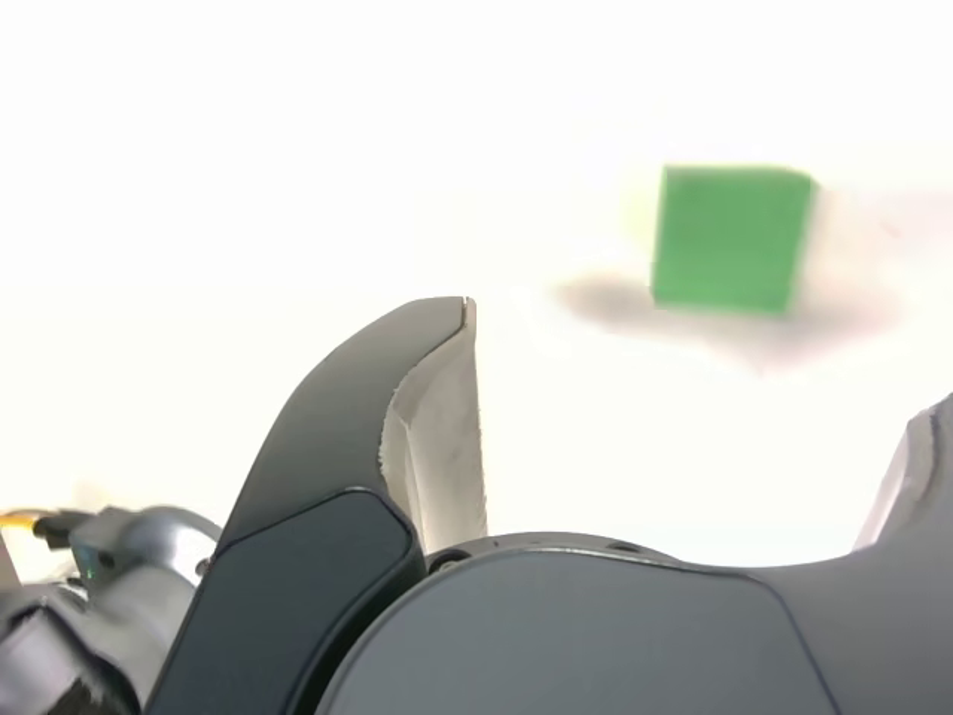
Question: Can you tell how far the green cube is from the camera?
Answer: In this image, the depth of the green cube is roughly 210 mm.

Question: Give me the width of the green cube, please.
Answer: Measured across, the green cube comes to 52 mm.

